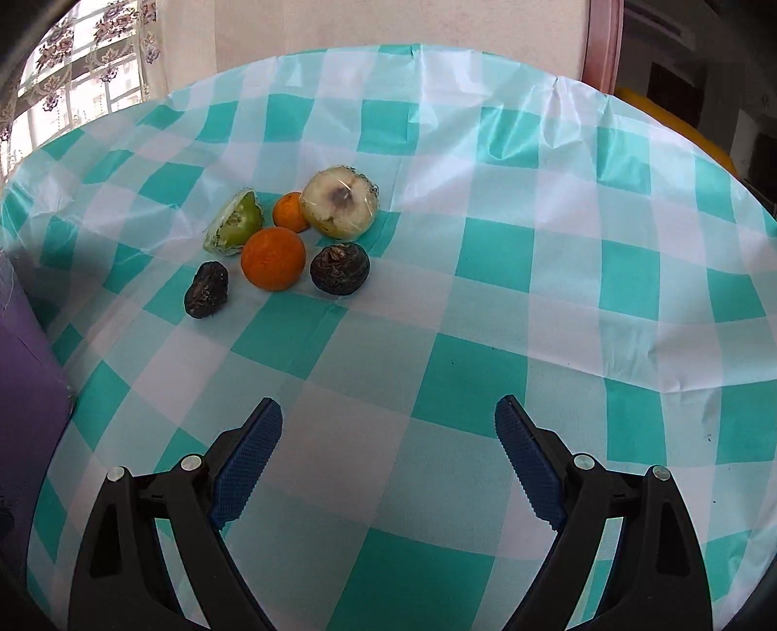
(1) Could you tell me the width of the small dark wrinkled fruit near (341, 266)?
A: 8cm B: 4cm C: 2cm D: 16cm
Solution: B
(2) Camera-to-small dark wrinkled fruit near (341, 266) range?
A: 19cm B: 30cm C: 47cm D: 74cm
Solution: A
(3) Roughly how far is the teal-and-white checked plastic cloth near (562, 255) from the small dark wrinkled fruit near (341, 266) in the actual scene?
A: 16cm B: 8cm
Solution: A
